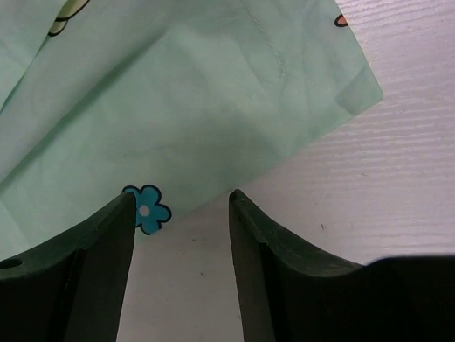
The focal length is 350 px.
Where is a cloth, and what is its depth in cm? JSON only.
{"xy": [196, 60], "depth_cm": 14.6}
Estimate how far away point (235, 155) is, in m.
0.150
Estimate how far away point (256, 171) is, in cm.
14.9
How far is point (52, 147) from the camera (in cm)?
16.9
